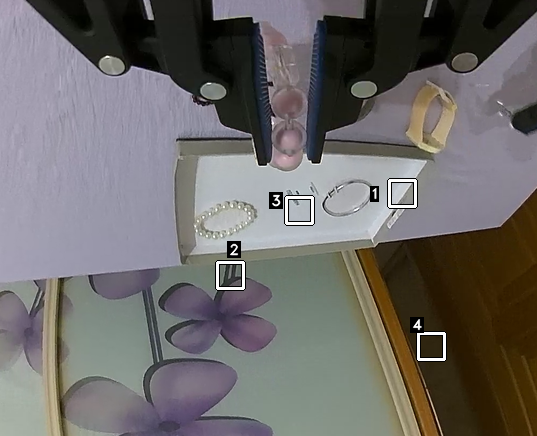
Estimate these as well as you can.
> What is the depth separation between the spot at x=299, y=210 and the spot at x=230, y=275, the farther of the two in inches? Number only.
16.3
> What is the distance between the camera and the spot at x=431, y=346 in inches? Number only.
76.8
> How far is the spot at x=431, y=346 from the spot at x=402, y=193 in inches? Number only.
79.2
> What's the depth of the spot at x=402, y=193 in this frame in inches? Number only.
16.6
